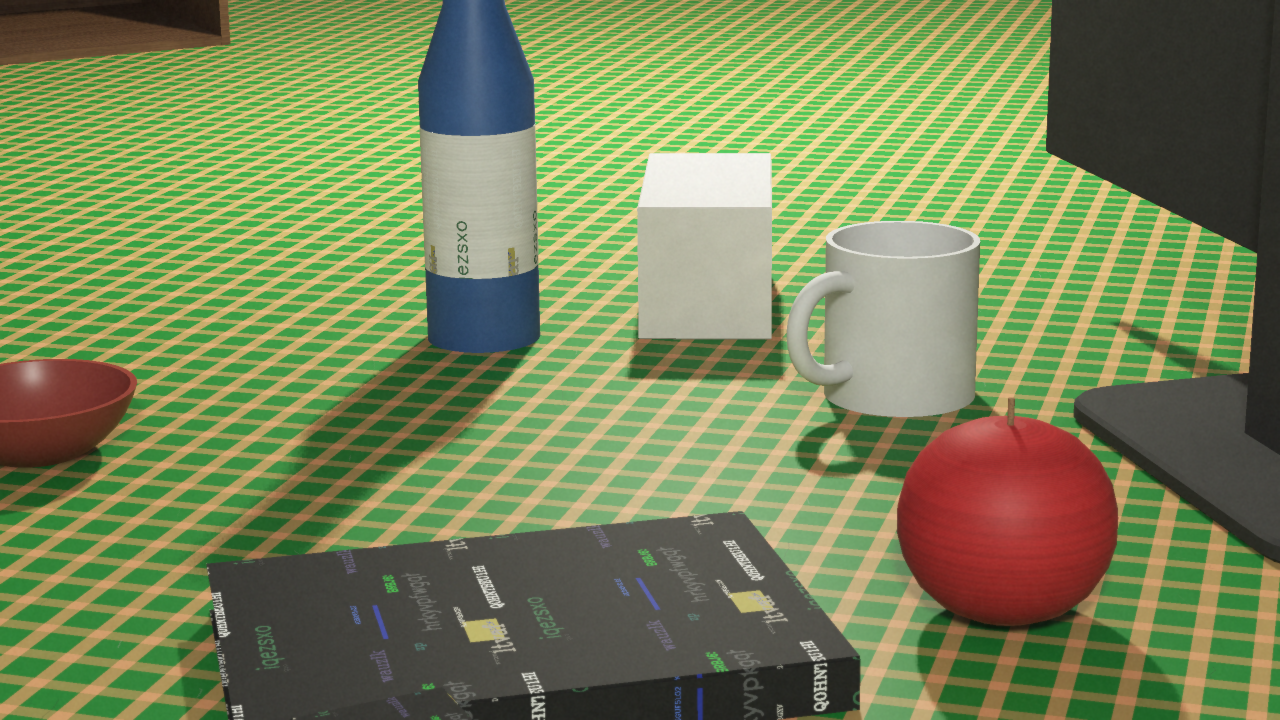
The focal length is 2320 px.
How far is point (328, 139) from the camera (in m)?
1.737
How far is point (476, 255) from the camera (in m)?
1.193
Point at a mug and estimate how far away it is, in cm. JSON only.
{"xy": [893, 319], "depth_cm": 108.7}
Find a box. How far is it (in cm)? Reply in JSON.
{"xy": [705, 246], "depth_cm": 121.1}
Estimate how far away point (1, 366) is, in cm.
109.2
